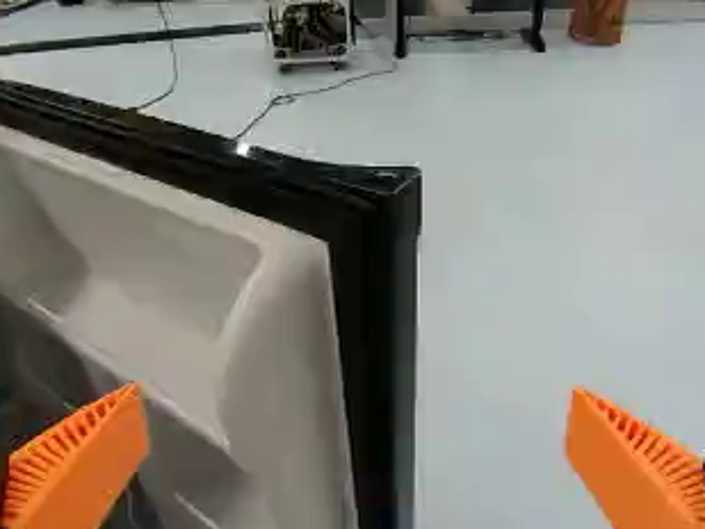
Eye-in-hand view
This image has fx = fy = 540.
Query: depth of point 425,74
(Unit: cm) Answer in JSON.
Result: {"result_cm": 316}
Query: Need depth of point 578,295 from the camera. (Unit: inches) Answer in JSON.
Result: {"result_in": 58}
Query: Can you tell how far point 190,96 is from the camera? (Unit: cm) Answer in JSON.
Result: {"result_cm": 305}
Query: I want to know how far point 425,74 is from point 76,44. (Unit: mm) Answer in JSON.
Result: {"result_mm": 2806}
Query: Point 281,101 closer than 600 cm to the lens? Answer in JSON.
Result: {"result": true}
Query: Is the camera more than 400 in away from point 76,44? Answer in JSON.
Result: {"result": false}
